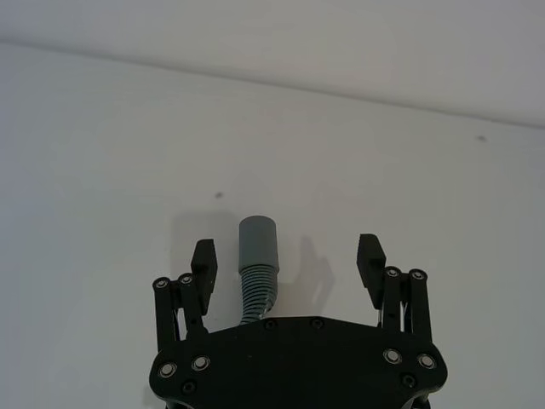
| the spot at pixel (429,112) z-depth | 34.3 centimetres. |
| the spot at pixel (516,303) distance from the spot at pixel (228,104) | 29.6 centimetres. |
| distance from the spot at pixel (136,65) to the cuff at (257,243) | 26.0 centimetres. |
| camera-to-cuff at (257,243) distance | 21.9 centimetres. |
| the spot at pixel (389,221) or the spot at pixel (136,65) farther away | The spot at pixel (136,65). |
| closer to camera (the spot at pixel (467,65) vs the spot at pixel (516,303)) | The spot at pixel (516,303). |
